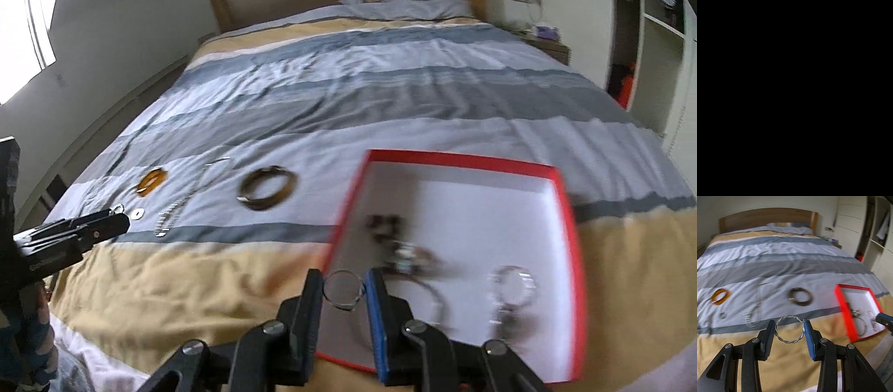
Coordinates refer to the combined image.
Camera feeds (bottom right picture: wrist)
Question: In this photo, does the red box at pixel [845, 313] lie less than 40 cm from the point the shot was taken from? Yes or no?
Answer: yes

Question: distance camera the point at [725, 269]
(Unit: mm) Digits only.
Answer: 377

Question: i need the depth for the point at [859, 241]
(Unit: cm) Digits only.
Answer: 112.5

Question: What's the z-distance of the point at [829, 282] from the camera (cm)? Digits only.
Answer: 37.7

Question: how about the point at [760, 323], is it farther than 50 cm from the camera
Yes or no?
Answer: no

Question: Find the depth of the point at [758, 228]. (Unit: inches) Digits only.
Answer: 42.0

